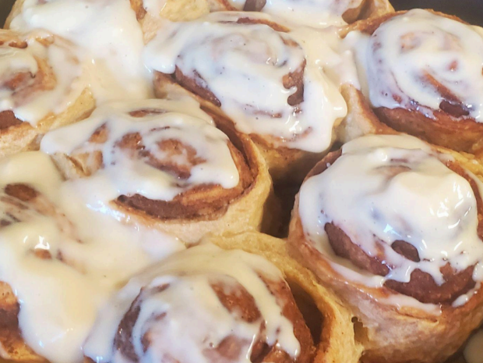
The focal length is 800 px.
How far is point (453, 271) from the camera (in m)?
0.250
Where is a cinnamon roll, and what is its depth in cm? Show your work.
Pixel: (167, 169)
Edges: (45, 136), (274, 199)
Span in the image = √((274 - 45)² + (199 - 136)²) = 238 px
Real span ≈ 8.0 cm
Distance from the camera = focal length × real span / span in the image = 800 × 8.0 / 238 = 26.9 cm
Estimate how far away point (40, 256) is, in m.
0.247
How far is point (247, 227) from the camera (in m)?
0.272
